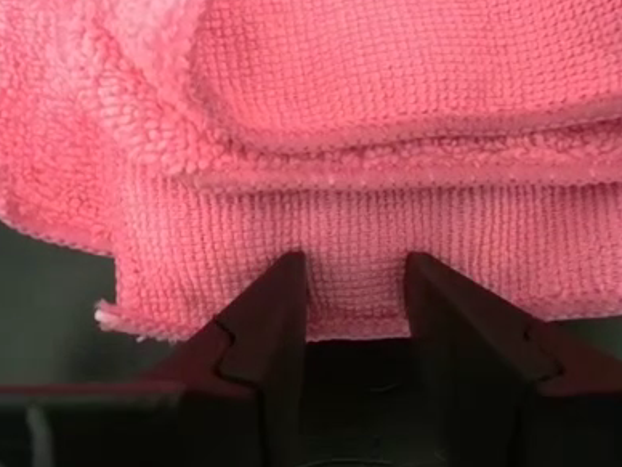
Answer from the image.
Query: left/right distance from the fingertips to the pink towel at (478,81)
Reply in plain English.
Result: It comes to 20 millimeters right.
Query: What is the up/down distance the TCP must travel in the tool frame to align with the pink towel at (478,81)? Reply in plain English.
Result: 42 millimeters up.
